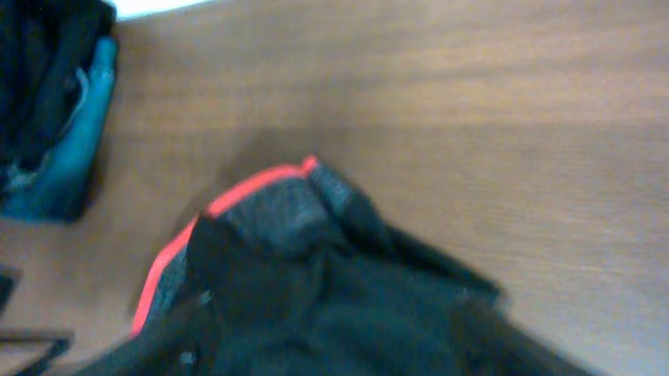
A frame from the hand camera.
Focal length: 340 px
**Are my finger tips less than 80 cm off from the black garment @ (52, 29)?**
Yes.

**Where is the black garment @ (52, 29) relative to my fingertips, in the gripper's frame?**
Left 29.7 cm, up 7.5 cm, forward 31.8 cm.

